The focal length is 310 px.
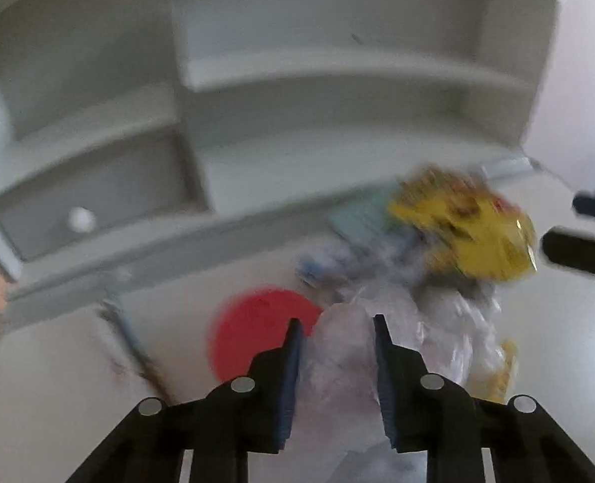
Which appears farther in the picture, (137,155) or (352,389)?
(137,155)

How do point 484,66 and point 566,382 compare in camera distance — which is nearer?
point 566,382

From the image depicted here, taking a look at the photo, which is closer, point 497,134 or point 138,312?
point 138,312

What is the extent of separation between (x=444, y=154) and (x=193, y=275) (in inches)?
14.54

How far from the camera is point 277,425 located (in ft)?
0.21

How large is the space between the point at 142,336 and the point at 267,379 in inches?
6.23

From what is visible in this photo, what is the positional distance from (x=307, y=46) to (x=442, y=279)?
324 millimetres

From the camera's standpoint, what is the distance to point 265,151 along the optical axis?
375 millimetres

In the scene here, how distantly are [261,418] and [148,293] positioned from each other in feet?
0.63

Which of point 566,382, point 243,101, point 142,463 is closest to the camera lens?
point 142,463

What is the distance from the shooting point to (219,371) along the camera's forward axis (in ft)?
0.52

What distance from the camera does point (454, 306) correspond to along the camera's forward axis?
16.7cm

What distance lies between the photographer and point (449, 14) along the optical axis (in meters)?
0.34

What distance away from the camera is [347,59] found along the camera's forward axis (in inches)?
11.16

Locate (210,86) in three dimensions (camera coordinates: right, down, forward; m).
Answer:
(-0.070, -0.120, 0.210)

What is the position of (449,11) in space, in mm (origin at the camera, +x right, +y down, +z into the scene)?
(224, -370, 340)

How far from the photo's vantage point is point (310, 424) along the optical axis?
0.10 meters

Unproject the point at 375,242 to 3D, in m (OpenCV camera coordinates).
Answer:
(0.058, 0.001, 0.225)

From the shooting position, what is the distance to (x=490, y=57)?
388 mm

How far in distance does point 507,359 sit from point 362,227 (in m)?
0.16

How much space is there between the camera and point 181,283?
230mm

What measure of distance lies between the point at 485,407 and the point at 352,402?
52 millimetres

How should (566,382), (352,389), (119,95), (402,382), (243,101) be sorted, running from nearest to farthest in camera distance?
(402,382) → (352,389) → (566,382) → (119,95) → (243,101)
